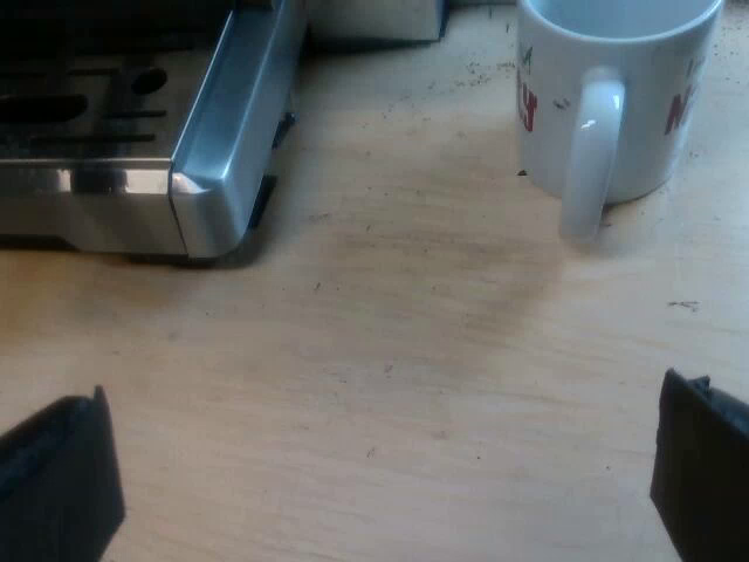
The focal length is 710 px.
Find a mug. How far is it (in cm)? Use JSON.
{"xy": [612, 69], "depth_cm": 27.5}
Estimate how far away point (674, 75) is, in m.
0.283
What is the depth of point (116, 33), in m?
0.384
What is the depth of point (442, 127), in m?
0.389
